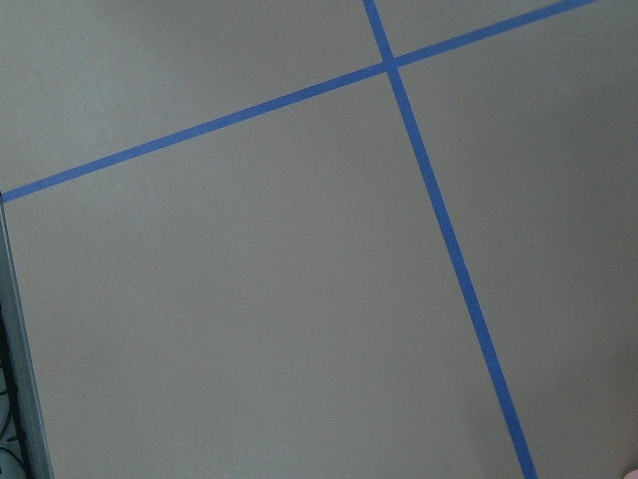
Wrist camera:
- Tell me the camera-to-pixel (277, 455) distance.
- 380mm
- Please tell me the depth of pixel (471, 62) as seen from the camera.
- 400mm
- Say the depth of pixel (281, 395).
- 385mm
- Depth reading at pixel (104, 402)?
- 402mm
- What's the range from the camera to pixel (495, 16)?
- 402mm
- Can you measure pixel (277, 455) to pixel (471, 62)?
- 369mm
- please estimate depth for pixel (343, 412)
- 378mm
